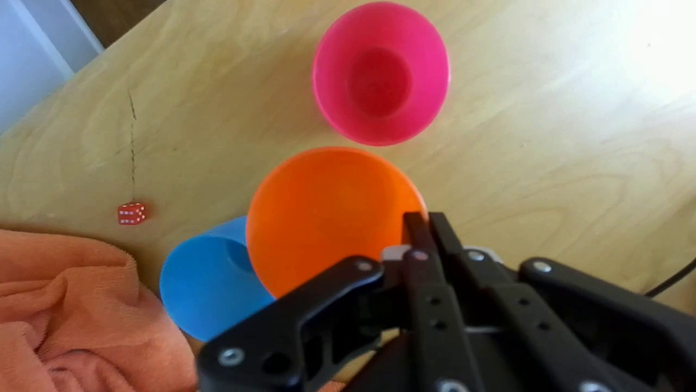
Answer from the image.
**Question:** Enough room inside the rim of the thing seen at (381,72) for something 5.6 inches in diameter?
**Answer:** No

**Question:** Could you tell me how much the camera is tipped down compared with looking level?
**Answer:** Around 76 deg

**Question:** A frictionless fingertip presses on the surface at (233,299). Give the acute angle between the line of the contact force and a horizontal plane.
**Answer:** Around 2 deg

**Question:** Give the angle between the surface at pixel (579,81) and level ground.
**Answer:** Around 0 deg

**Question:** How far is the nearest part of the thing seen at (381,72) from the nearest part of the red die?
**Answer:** Around 7.1 inches

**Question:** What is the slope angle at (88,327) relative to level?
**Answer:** Around 21 deg

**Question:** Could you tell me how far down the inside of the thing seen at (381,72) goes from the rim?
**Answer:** Around 3.2 inches

